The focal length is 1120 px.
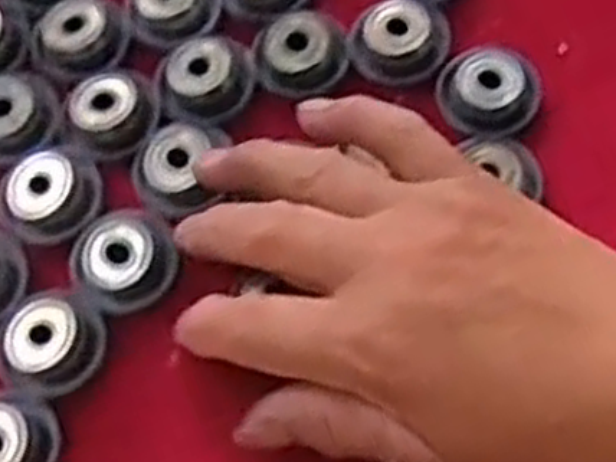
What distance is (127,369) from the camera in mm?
354

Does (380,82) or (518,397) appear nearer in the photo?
(518,397)

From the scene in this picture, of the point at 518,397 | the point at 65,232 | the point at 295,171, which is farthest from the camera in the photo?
the point at 65,232

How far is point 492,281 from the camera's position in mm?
293

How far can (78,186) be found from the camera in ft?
1.228

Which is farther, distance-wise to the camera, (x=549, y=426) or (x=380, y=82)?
(x=380, y=82)

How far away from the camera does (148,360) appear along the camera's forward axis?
1.161 feet

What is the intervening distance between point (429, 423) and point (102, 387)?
11.2cm

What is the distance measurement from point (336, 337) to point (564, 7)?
162 mm

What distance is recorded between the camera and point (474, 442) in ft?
0.954

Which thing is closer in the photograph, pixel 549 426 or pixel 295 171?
pixel 549 426

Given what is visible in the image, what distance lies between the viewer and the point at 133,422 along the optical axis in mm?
346

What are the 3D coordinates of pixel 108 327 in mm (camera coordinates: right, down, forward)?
(-62, 30, 359)

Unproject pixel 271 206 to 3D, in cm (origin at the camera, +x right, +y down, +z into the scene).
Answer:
(-1.0, -0.7, 32.7)

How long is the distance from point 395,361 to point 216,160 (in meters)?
0.096

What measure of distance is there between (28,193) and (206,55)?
0.075 metres

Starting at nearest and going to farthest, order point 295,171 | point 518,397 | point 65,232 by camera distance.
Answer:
point 518,397 < point 295,171 < point 65,232

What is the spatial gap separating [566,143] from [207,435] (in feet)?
0.488

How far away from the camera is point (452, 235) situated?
0.303 m

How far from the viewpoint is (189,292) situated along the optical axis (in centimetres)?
36.0

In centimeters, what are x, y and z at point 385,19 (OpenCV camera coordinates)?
(2.6, -7.2, 38.0)

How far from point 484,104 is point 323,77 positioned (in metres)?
0.058

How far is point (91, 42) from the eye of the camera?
0.398 m
